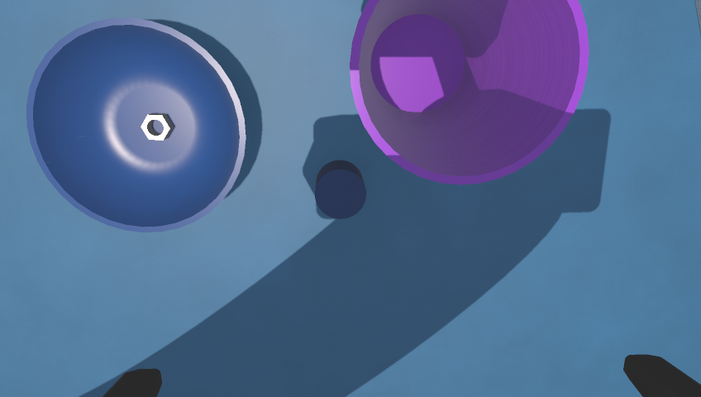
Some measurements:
(1) For this image, is the bowl seen at column 109, row 112 less than 47 cm away from the camera? Yes or no?
Solution: yes
(2) Which sits closer to the camera, the spot at pixel column 582, row 83 or the cup seen at column 468, row 82, in this frame? Tell me briefly.
Solution: The spot at pixel column 582, row 83.
(3) The spot at pixel column 175, row 26: less than 17 cm from camera? Yes or no?
Solution: no
(4) Of the cylinder seen at column 340, row 189 and the spot at pixel column 548, row 112, which is a longer way from the camera? Tell me briefly.
Solution: The cylinder seen at column 340, row 189 is the more distant one.
(5) Distance between the bowl seen at column 109, row 112 and the spot at pixel column 119, row 103 please
Give it in centimetres. Tell me briefly.
Solution: Around 0.7 cm, point to point.
